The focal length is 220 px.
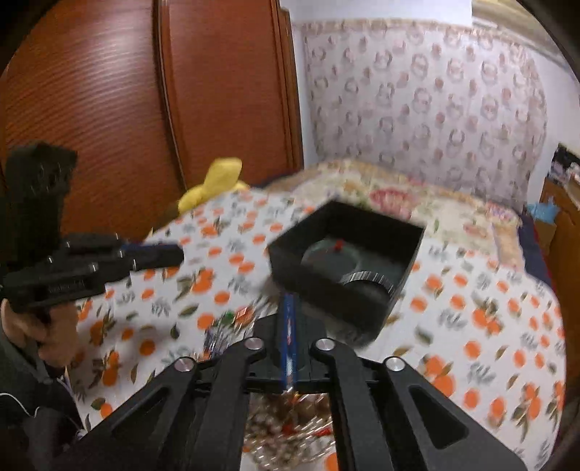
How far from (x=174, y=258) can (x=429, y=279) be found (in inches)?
10.58

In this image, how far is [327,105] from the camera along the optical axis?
1.848 metres

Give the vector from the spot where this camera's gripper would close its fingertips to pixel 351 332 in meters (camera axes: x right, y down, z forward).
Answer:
(0.057, 0.046, 0.062)

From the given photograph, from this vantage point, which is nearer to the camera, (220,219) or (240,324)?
(240,324)

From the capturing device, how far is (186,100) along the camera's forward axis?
0.677 m

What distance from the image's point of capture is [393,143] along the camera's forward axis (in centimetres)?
169.6

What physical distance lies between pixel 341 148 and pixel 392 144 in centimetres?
52.2

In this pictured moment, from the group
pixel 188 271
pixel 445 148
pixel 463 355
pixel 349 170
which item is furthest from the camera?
pixel 445 148

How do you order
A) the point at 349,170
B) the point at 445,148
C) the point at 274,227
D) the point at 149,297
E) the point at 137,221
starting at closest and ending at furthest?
the point at 149,297, the point at 274,227, the point at 137,221, the point at 349,170, the point at 445,148

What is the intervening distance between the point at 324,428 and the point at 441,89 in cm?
211.4

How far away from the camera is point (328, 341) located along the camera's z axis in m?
0.080

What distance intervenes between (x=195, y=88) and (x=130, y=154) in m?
0.369

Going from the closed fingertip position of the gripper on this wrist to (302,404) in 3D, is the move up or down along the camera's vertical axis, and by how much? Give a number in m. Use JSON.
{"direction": "down", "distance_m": 0.071}

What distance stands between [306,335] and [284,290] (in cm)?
15.7

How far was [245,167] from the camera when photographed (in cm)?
106.7

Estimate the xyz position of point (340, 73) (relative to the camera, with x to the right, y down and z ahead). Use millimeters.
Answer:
(479, -1583, 1577)

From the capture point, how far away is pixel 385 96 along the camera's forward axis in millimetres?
1494

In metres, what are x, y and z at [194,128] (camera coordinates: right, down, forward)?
(-0.383, -0.471, 0.761)

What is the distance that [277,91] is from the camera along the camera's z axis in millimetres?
1052

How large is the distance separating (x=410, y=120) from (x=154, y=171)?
191.0 cm

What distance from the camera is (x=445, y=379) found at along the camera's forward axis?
0.132 meters

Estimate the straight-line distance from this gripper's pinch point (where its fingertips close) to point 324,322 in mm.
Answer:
91

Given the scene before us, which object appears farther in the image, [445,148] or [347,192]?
[445,148]

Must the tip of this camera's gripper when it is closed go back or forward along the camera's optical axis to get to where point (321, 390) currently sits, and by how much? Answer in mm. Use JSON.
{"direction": "back", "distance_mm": 62}

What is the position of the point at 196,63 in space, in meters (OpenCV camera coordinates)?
(-0.378, -0.739, 0.628)

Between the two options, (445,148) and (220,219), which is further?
(445,148)

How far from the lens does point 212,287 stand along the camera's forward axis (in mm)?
256
